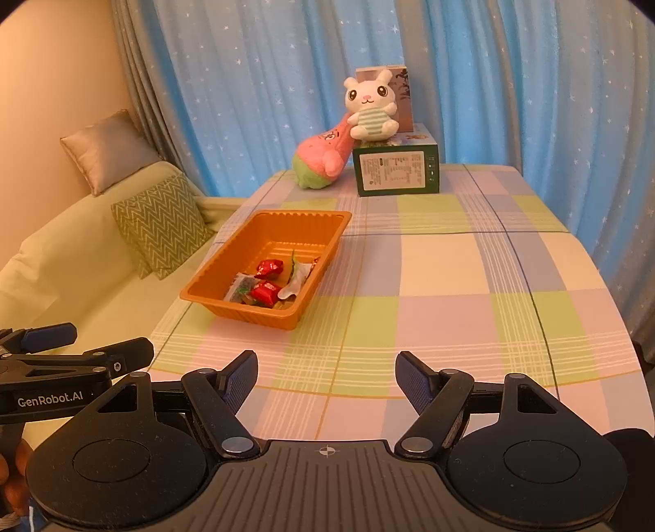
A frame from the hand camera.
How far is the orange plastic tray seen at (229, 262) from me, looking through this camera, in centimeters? Somewhere near 54.6 cm.
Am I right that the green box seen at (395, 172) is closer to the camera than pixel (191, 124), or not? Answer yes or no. yes
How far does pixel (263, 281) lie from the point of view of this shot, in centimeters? Close to 50.2 cm.
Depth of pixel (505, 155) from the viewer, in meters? Somewhere near 0.797 m.
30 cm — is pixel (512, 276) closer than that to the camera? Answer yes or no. no
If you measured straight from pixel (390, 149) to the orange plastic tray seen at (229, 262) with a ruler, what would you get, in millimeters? 435 mm or so.
